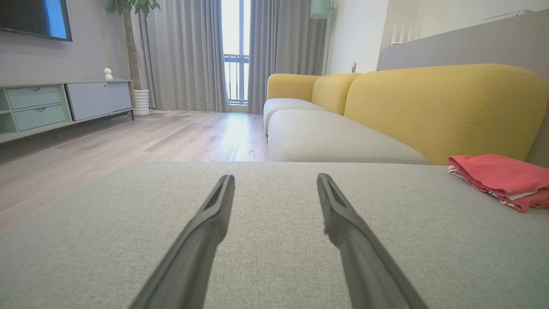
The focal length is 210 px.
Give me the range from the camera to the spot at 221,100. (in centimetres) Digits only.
372.1

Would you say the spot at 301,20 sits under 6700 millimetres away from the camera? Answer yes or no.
yes

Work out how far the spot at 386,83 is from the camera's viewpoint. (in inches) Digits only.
45.2

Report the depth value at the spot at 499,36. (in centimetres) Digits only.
80.6

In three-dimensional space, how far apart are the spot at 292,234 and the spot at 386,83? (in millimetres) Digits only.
1191

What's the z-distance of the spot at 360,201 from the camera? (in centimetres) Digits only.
33.6

